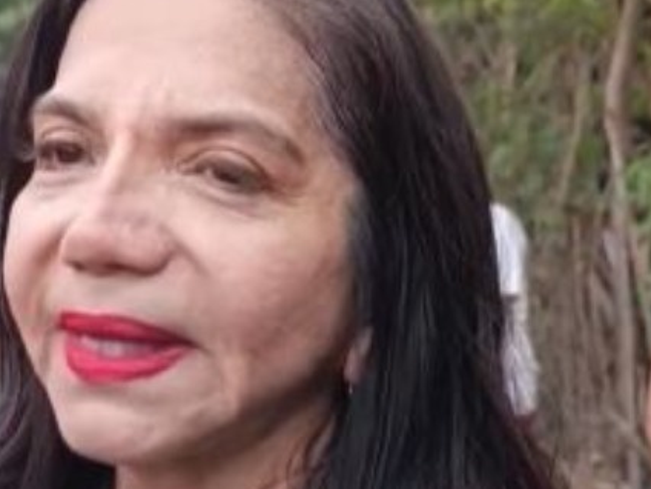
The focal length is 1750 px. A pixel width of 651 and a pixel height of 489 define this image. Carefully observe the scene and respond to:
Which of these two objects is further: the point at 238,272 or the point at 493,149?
the point at 493,149

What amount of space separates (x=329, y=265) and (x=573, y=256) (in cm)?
586

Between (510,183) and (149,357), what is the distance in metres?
5.78

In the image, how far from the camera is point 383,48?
129 cm

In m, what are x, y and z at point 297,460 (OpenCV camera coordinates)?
(-0.02, 0.16, 1.31)

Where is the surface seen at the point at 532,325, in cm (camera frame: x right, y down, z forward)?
(83, 33, 706)

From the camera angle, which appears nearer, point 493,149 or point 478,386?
point 478,386

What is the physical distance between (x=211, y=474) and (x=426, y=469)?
16 centimetres

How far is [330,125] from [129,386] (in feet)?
0.77

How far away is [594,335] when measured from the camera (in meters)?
7.01

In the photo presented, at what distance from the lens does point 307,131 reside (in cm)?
124

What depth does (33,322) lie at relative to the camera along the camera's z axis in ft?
4.15

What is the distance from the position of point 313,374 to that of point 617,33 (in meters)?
5.28

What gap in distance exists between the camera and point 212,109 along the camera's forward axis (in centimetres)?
121

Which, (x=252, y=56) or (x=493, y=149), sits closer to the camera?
(x=252, y=56)

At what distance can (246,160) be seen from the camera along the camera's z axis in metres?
1.21

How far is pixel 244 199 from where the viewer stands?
3.97 ft

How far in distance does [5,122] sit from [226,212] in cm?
34

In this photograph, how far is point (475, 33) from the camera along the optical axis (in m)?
7.20

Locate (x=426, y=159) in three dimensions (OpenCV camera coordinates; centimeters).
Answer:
(8, -6, 132)

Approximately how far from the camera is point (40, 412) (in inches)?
59.7
